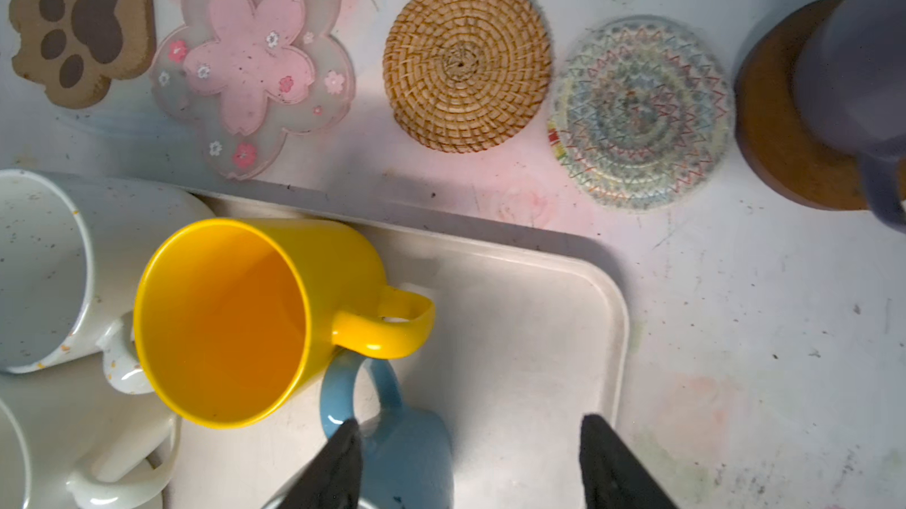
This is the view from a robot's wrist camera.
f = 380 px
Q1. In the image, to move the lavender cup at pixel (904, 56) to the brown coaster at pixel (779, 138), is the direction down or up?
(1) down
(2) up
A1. 1

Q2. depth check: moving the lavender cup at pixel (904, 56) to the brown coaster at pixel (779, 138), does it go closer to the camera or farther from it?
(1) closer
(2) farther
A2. 2

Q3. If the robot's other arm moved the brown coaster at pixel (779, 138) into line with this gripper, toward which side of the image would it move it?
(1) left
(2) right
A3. 1

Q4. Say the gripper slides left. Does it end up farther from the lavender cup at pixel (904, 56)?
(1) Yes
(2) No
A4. 1

